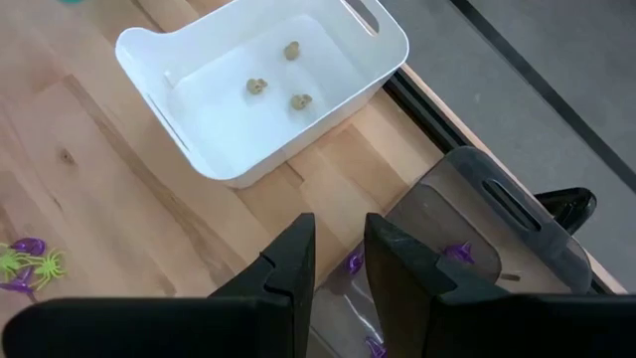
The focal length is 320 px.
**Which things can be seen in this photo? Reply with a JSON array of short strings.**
["white bin", "small tan trinkets", "translucent grey bin", "purple trinkets", "spiky yellow-green trinkets", "wooden tabletop", "black gripper fingers", "grey floor"]

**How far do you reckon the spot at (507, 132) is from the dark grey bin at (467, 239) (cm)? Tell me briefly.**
approx 122.9 centimeters

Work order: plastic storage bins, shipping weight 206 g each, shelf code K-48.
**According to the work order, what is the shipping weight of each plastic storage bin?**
The work order gives a shipping weight of 206 g for each bin.

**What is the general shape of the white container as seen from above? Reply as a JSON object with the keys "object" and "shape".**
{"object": "white container", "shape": "rectangle with rounded corners"}

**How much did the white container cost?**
The photo can't show what the white container cost, so I can't tell.

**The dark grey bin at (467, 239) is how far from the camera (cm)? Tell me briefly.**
Depth: 30.7 centimeters.

